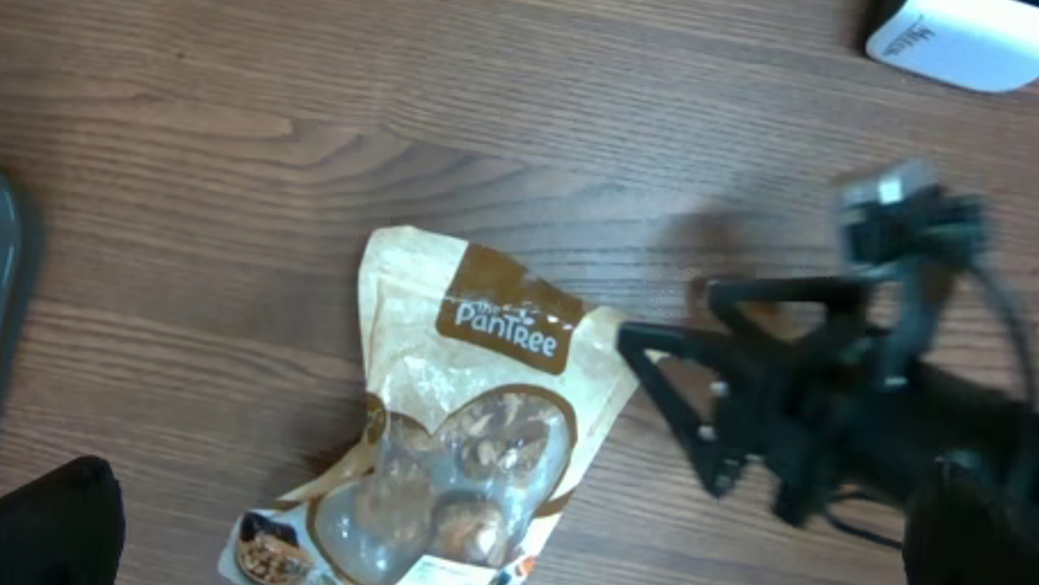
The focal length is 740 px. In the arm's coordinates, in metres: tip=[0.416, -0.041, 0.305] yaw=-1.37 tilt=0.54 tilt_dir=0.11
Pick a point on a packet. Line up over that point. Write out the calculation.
Packet: at (396, 547)
Where the gripper would land: (473, 355)
Gap right in the image ~ -0.035 m
Gap up in the image ~ -0.089 m
Image right, in the arm's axes = (cos(yaw), sin(yaw)) = (cos(-1.37), sin(-1.37)) = (0.199, -0.980)
Image up, in the arm's axes = (-sin(yaw), cos(yaw)) = (0.980, 0.199)
Move = gap right * image right + gap up * image up = -0.035 * (0.199, -0.980) + (-0.089) * (0.980, 0.199) = (-0.094, 0.017) m
New position = tip + move = (0.416, -0.041) + (-0.094, 0.017) = (0.322, -0.024) m
Distance to move = sqrt((-0.094)**2 + 0.017**2) = 0.096 m
Already lined up (within 0.02 m)? 0.096 >= 0.02, so no
